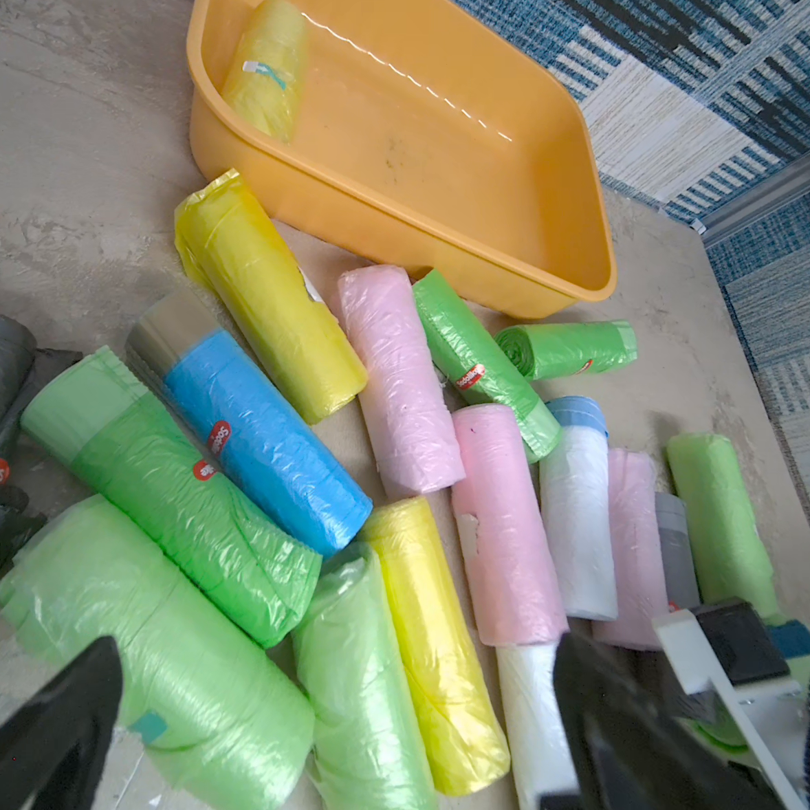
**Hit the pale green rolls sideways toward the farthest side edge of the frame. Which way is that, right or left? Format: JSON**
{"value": "right"}

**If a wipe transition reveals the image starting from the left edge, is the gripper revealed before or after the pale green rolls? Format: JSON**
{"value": "after"}

